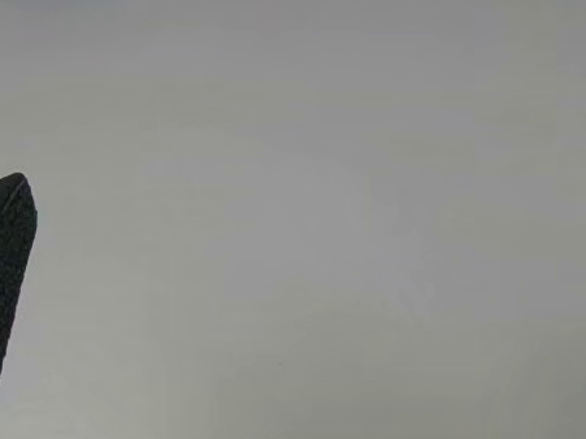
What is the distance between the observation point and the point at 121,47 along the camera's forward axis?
40.7 centimetres

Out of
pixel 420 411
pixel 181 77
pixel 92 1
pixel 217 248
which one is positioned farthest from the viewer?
pixel 92 1

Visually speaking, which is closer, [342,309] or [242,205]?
[342,309]

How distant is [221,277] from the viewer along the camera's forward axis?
0.293 m

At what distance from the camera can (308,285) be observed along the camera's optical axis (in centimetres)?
28.9

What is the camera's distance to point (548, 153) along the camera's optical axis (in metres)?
0.338

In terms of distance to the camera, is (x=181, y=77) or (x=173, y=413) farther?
(x=181, y=77)

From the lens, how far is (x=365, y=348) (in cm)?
26.8

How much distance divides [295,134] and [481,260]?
3.91 inches

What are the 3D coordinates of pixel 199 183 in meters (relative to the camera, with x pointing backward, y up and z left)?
(-0.331, 0.014, 0.037)

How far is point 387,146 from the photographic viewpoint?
344 millimetres

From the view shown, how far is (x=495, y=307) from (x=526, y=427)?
4.7 cm

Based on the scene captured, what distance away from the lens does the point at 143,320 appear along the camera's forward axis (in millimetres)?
280

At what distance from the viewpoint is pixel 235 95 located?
37.4 centimetres

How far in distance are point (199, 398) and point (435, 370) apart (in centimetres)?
7.4

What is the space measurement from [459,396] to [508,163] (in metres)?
0.117

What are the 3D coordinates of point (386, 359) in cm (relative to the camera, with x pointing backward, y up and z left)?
(-26.5, -4.4, -3.0)

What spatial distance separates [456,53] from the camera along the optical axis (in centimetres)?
39.4

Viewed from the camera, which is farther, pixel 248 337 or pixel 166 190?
pixel 166 190

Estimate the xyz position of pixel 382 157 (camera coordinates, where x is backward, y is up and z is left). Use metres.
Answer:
(-0.338, 0.025, -0.036)

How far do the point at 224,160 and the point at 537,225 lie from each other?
0.411ft

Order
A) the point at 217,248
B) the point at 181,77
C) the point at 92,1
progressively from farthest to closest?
the point at 92,1
the point at 181,77
the point at 217,248

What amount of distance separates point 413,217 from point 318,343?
0.069 meters
